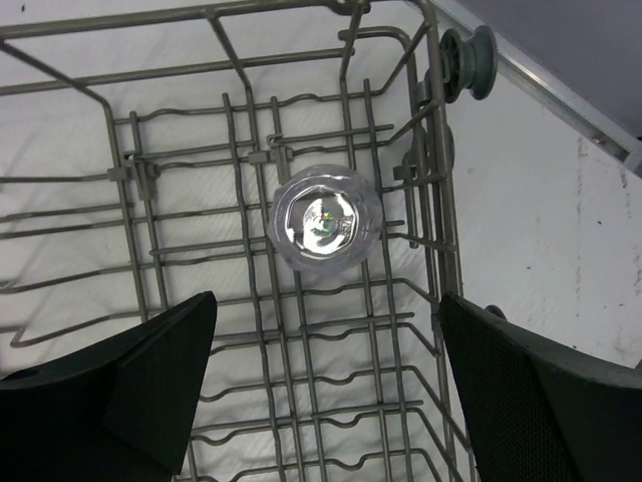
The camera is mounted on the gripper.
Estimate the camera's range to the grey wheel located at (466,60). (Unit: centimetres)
15.6 centimetres
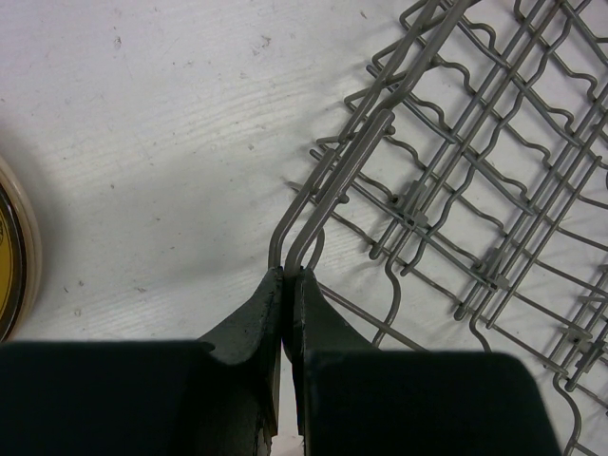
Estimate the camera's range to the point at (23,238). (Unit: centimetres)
16.6 centimetres
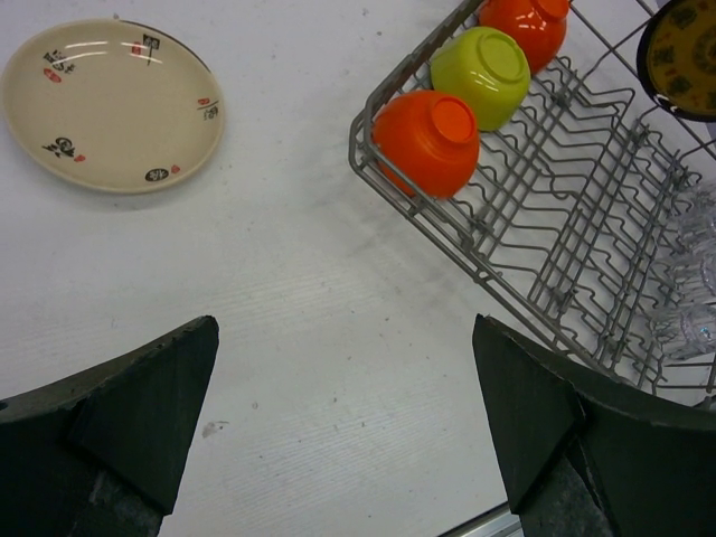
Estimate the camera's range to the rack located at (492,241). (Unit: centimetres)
45.8 centimetres
